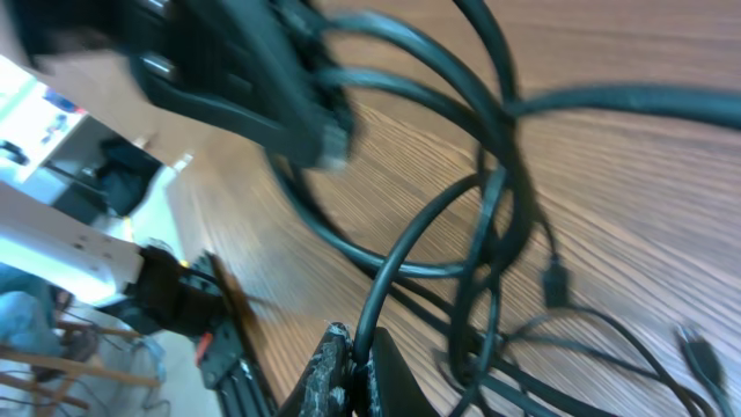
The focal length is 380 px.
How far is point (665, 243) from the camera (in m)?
0.299
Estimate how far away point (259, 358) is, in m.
0.468
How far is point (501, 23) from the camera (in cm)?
55.5
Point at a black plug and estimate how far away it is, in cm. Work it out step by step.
Pixel: (557, 277)
Edge pixels: (555, 259), (556, 307)
Apparent size = sqrt((556 - 555)^2 + (307 - 259)^2) = 48 px
Physical size ≈ 4.2 cm
Distance = focal length * physical size / apparent size = 380 * 4.2 / 48 = 33.2 cm
